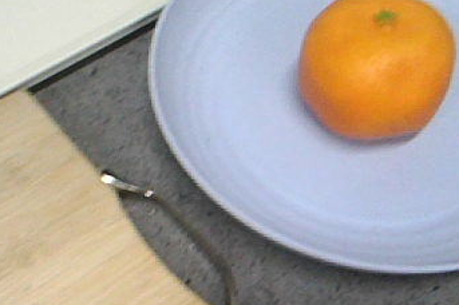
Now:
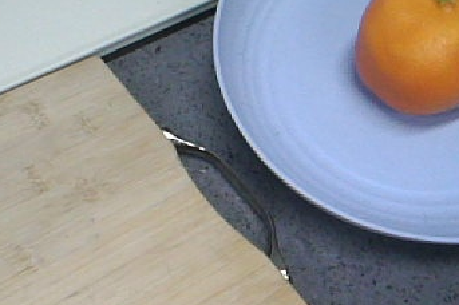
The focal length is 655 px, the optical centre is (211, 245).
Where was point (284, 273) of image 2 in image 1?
out of view
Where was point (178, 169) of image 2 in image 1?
[122, 222]
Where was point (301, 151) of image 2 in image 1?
[256, 187]
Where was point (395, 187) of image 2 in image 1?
[358, 223]
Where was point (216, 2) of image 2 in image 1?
[155, 16]
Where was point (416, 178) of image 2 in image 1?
[380, 211]
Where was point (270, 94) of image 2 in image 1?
[220, 122]
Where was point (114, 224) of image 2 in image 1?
[53, 290]
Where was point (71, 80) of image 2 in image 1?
out of view
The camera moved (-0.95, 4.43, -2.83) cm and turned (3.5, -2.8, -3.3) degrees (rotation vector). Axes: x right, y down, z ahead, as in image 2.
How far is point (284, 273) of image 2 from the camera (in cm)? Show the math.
Match in image 1: out of view, so can't triangulate
Depth by eye: about 31.3 cm
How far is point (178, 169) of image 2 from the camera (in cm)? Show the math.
Match in image 1: (122, 222)
Lens distortion: small
With the camera's turn undone = (122, 222) rotated by (-3.5, 2.8, 3.3) degrees = (155, 258)
Parallax in y = 258 - 169 = 89 px
Pixels from centre = 258 - 245 = 13 px
Depth = (focal length * move down - pixels from centre * move ahead) / parallax = (655 * 4.43 - 13 * (-2.83)) / 89 = (2901.65 - (-36.79)) / 89 = 2938.44 / 89 = 33.0 cm
